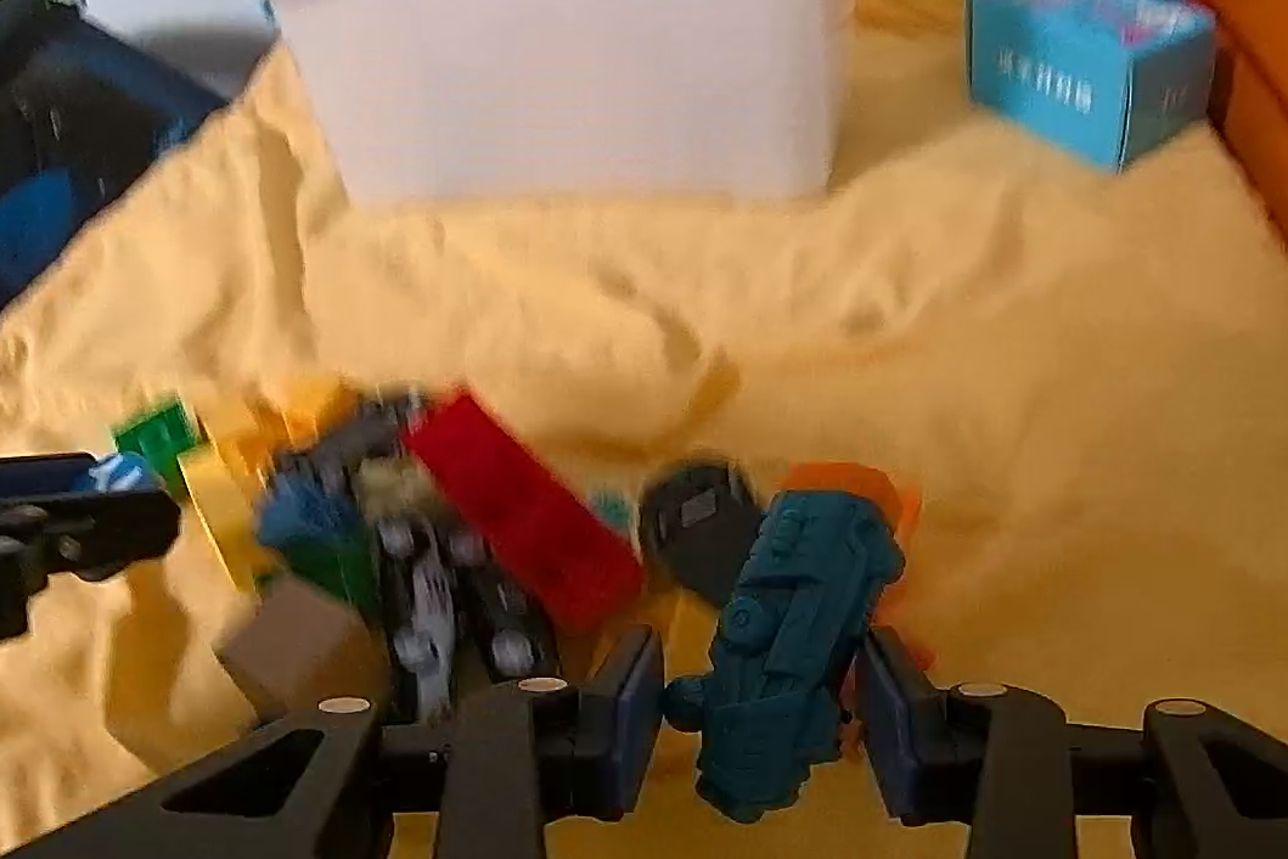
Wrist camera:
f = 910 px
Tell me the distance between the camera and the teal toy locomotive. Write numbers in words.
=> Thirteen centimetres.
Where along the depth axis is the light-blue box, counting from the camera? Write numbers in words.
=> Thirty-seven centimetres.
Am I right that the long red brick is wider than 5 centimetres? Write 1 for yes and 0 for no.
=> 0
